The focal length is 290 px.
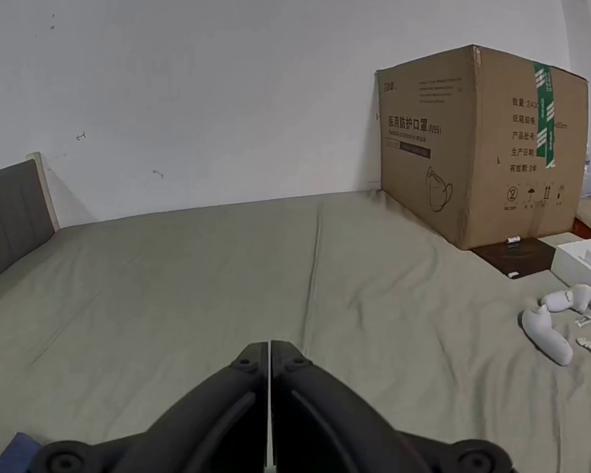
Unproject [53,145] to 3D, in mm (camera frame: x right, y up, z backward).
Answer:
(-1083, 408, -971)

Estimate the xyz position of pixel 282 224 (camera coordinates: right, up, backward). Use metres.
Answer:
(-0.040, 0.039, -0.925)

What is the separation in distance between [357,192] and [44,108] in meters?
1.459

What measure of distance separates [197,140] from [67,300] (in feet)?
2.536

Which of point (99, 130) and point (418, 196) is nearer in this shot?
point (418, 196)

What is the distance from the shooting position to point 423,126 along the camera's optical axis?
0.806 m

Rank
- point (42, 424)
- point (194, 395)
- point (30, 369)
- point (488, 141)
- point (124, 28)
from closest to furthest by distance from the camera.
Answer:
point (194, 395) → point (42, 424) → point (30, 369) → point (488, 141) → point (124, 28)

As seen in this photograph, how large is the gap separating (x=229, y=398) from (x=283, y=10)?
4.075ft

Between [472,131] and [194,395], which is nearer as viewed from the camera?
[194,395]

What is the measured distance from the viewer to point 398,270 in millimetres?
625

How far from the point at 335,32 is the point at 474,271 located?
0.985m

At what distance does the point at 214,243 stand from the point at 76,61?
3.357 ft

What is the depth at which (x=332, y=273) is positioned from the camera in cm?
63.2

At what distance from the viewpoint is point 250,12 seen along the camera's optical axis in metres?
0.900

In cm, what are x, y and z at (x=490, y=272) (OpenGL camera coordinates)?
(44.6, -8.5, -57.8)

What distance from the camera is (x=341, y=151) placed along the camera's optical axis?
1.171 meters

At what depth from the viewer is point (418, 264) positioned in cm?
63.9

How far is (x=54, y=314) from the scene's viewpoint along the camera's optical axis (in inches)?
19.65

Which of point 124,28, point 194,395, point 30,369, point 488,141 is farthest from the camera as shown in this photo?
point 124,28

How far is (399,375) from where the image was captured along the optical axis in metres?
0.372

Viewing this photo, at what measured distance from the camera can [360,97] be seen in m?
1.090

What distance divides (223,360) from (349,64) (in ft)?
3.669

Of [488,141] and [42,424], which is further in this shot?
[488,141]
